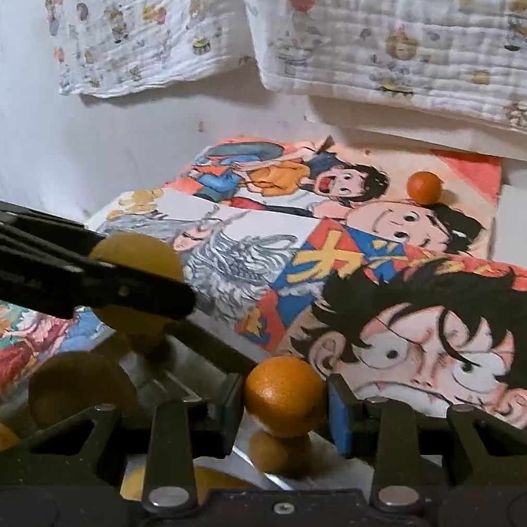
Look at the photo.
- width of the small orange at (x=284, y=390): 0.03 m
